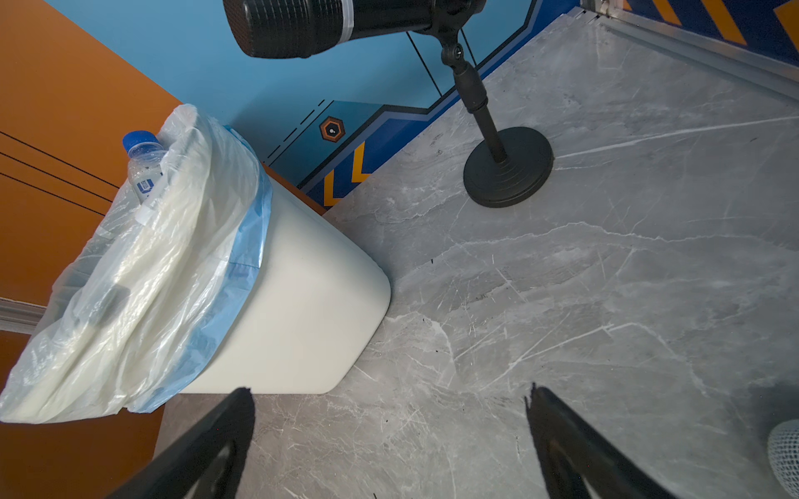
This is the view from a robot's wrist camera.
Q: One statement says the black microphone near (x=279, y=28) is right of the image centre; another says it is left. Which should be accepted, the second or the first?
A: The second.
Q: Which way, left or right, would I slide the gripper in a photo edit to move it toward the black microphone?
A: Left.
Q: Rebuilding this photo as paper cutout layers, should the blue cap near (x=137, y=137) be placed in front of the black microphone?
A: No.
